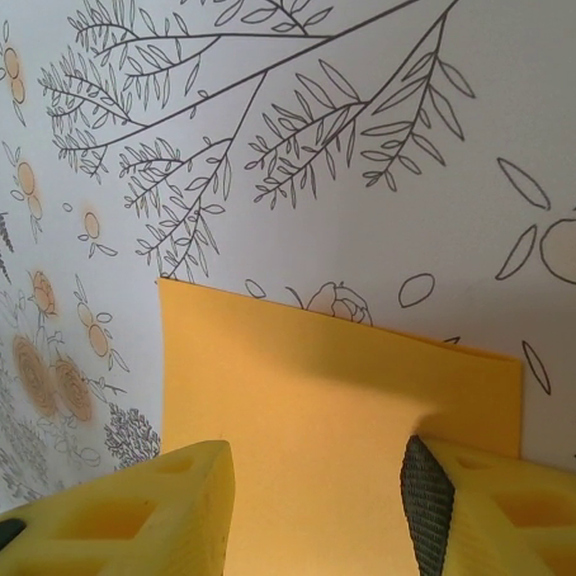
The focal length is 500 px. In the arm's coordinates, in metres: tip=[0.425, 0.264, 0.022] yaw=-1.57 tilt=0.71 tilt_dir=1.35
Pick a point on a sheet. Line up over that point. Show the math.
Sheet: pixel (330, 400)
Going straight down, the gripper lands at: (356, 436)
Error right in the image ≈ -0.006 m
Error up in the image ≈ 0.006 m
Image right, in the arm's axes = (cos(yaw), sin(yaw)) = (cos(-1.57), sin(-1.57)) = (0.001, -1.000)
Image up, in the arm's axes = (-sin(yaw), cos(yaw)) = (1.000, 0.001)
Move = error right × image right + error up × image up = -0.006 × (0.001, -1.000) + 0.006 × (1.000, 0.001) = (0.006, 0.006) m
New position = tip + move = (0.425, 0.264) + (0.006, 0.006) = (0.431, 0.270) m
Distance to move = √(0.006² + 0.006²) = 0.008 m
Lined up to begin with (within 0.02 m)? 0.008 < 0.02, so yes
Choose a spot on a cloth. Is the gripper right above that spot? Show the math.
Cloth: pixel (355, 119)
Going straight down, the gripper lands at: (356, 436)
Error right in the image ≈ 0.000 m
Error up in the image ≈ 0.061 m
Image right, in the arm's axes = (cos(yaw), sin(yaw)) = (cos(-1.57), sin(-1.57)) = (0.001, -1.000)
Image up, in the arm's axes = (-sin(yaw), cos(yaw)) = (1.000, 0.001)
Move = error right × image right + error up × image up = 0.000 × (0.001, -1.000) + 0.061 × (1.000, 0.001) = (0.061, 0.000) m
New position = tip + move = (0.425, 0.264) + (0.061, 0.000) = (0.486, 0.264) m
Distance to move = √(0.061² + 0.000²) = 0.061 m
Lined up (within 0.02 m)? 0.061 ≥ 0.02, so no
